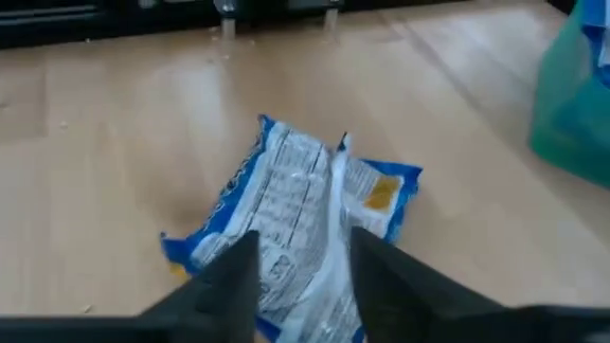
Pointing the fingers straight at the translucent green plastic bin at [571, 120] calls for a shift of 7.8 inches to the right and 0.7 inches up.
The remaining forward travel before the fingers are even with the translucent green plastic bin is 5.6 inches.
